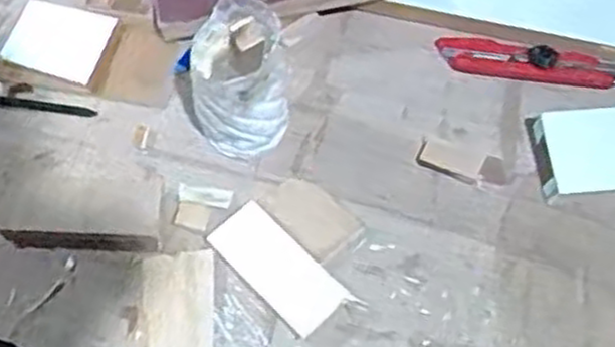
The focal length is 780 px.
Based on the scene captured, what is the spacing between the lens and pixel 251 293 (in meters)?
0.526

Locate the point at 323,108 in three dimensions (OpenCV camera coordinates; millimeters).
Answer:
(12, -50, 600)

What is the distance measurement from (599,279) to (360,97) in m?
0.220

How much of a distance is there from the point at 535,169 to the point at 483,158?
0.124ft

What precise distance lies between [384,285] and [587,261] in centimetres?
14.4

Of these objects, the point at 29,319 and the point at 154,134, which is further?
the point at 154,134

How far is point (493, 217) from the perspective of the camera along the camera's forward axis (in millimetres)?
552

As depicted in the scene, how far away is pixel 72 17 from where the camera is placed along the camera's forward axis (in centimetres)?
62.8

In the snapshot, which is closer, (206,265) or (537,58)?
(206,265)

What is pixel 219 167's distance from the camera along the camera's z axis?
0.572m

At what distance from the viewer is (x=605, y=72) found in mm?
602

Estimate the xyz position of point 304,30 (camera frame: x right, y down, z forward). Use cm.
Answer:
(-0.2, -11.3, 61.9)

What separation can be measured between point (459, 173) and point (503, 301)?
3.84 inches

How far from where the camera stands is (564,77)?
60.4 cm

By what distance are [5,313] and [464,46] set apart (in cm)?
38.9

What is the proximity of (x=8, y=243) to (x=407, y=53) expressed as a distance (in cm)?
32.8

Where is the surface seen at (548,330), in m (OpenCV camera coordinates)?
(0.160, 0.104, 0.517)

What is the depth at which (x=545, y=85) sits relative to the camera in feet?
1.977

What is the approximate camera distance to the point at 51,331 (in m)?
0.516

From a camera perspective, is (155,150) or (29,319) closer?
(29,319)

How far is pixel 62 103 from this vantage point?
0.590 m
